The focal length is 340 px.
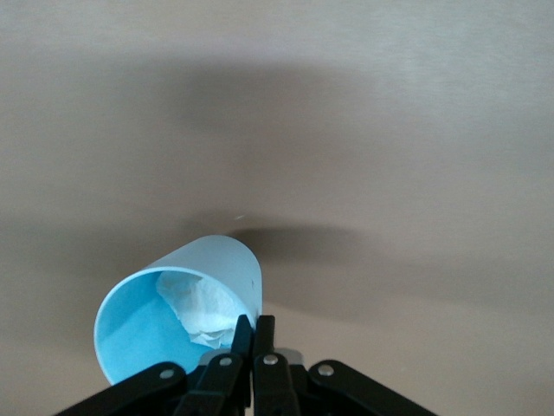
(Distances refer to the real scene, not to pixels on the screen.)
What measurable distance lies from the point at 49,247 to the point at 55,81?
0.129 m

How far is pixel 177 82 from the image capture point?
0.649ft

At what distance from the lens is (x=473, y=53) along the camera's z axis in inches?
6.75

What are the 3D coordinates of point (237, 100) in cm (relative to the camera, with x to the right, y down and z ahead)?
(-2.4, -6.4, 19.7)

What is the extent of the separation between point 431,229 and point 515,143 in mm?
66

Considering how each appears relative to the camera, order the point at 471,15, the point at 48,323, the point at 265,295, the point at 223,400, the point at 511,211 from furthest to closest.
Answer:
the point at 48,323 → the point at 265,295 → the point at 511,211 → the point at 471,15 → the point at 223,400

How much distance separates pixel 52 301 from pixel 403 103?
0.312m

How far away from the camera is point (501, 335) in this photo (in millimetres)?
234

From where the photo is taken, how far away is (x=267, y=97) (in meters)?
0.194

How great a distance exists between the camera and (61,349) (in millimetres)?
305

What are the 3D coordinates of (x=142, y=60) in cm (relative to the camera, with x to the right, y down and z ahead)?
(-8.0, -8.8, 19.6)

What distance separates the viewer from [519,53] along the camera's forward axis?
169mm

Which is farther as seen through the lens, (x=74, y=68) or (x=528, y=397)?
(x=528, y=397)

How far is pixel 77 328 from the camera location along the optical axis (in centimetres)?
29.1

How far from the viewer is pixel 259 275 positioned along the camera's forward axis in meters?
0.217

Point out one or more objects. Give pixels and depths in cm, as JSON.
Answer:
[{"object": "cup", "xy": [147, 321], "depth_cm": 19.3}]

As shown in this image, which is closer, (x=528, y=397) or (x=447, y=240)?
(x=447, y=240)

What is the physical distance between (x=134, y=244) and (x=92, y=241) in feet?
0.113
